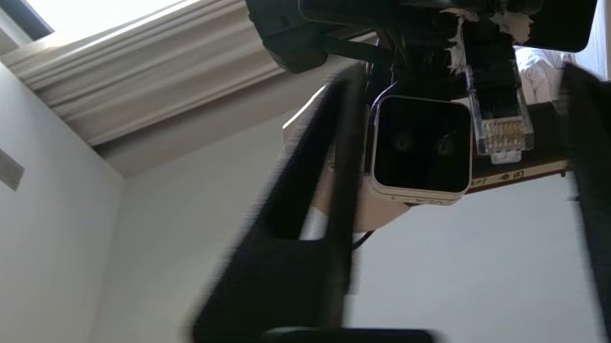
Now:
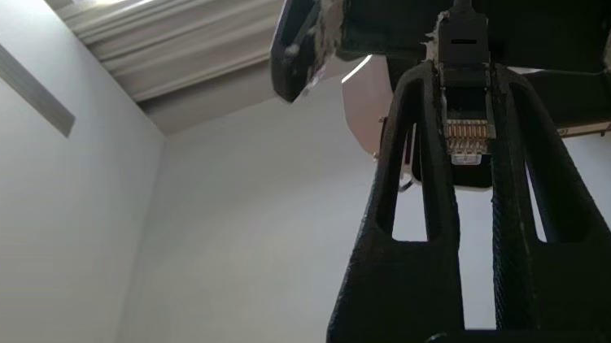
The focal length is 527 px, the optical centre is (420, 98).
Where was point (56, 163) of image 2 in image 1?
[3, 220]
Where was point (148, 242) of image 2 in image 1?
[109, 295]
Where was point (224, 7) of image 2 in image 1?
[180, 44]
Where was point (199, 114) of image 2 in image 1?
[160, 154]
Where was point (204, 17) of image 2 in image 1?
[159, 55]
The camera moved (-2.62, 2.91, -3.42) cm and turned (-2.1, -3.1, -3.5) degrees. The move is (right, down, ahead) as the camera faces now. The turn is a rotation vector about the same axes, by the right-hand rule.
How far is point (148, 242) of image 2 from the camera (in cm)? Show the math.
Match in image 1: (109, 295)
Lens distortion: small
With the camera's turn undone = (109, 295) rotated by (2.1, 3.1, 3.5) degrees = (139, 250)
Disparity in x = 139 - 148 = -9 px, too small to triangulate
Depth ≈ 246.6 cm
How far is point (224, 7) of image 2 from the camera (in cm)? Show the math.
Match in image 1: (180, 44)
Lens distortion: small
With the camera's turn undone = (180, 44) rotated by (2.1, 3.1, 3.5) degrees = (217, 12)
Disparity in x = 217 - 224 = -7 px, too small to triangulate
Depth ≈ 265.4 cm
